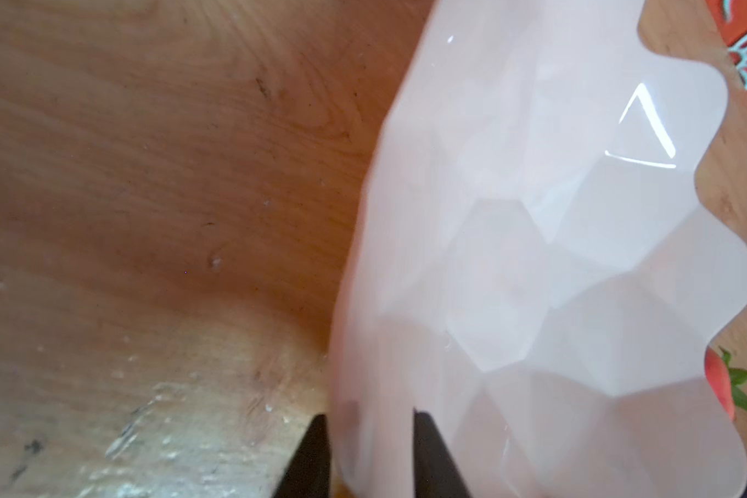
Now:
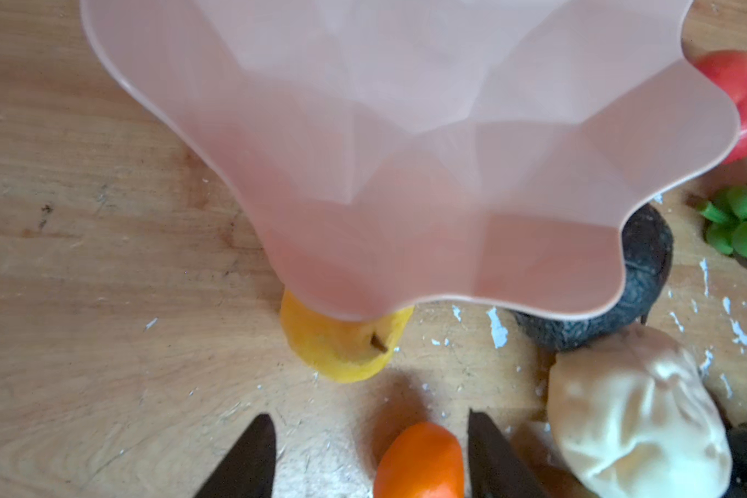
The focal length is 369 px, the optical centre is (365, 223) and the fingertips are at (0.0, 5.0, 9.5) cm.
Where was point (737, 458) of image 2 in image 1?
out of view
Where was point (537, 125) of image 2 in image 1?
[580, 387]
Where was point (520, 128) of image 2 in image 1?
[567, 386]
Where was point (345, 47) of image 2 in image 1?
[448, 267]
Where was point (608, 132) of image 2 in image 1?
[639, 419]
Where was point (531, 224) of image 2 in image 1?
out of view
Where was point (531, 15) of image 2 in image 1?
[594, 271]
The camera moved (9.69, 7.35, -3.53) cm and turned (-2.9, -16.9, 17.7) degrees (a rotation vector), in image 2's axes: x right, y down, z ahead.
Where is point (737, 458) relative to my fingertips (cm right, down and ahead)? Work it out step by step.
Match in image 1: out of view, so can't triangulate
Depth: about 18.4 cm
Right of the camera: about 18.6 cm
Down from the camera: about 11.0 cm
From the fingertips = (right, down, depth) - fingertips = (18.6, 11.0, 18.4) - (0.0, 5.0, 9.5) = (18.6, 6.0, 8.9) cm
Between the fingers? no
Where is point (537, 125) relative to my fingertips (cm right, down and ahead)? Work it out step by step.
Match in image 1: (580, 387)
Lens distortion: small
Without the rotation = (580, 387) rotated by (2.9, 16.9, -17.7) degrees = (808, 298)
Disparity in x = 808 - 537 = 271 px
Pixels from centre = 808 - 365 = 443 px
Depth = (focal length * move right - pixels from centre * move ahead) / disparity = (369 * 9.69 - 443 * (-3.53)) / 271 = (3575.61 - (-1563.79)) / 271 = 5139.4 / 271 = 19.0 cm
Right of the camera: about 8.8 cm
Down from the camera: about -4.7 cm
From the fingertips = (right, down, depth) - fingertips = (8.8, -4.7, 19.0) - (0.0, 5.0, 9.5) = (8.8, -9.7, 9.5) cm
Between the fingers? no
